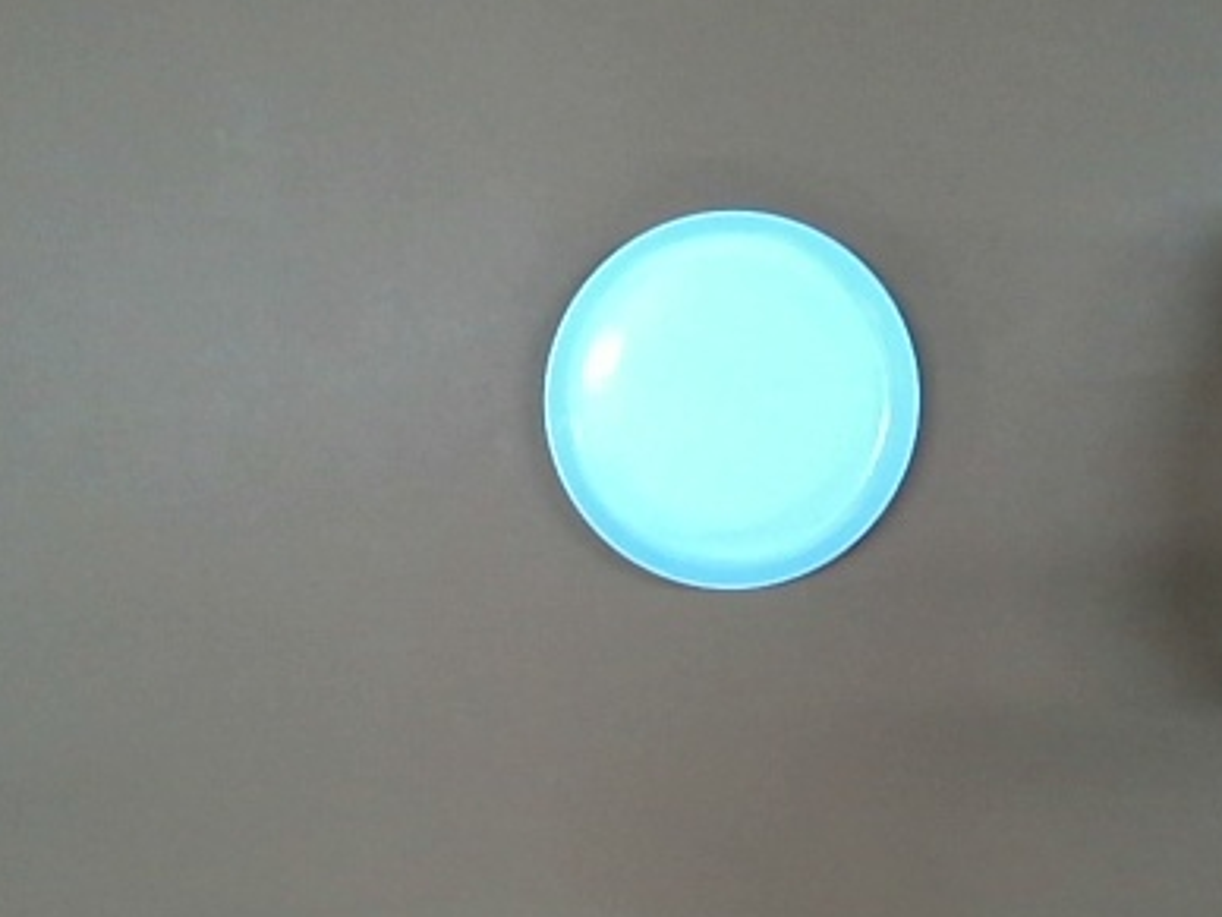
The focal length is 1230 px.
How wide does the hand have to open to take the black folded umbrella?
I can't find the black folded umbrella in this picture.
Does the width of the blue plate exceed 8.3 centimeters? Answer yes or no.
yes
